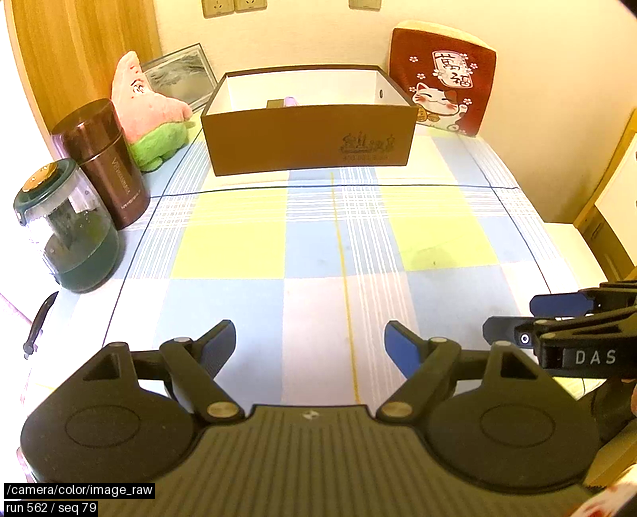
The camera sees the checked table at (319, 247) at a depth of 377 mm.
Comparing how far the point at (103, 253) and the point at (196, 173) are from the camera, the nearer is the point at (103, 253).
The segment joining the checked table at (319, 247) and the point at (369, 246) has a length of 65 mm.
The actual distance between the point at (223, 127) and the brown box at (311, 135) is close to 134 mm.
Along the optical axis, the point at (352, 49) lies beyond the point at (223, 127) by 255 mm.
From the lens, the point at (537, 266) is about 346 mm away.
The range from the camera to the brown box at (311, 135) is 433 mm.
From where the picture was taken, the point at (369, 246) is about 377 mm away.
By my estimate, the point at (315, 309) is 320 mm from the camera.
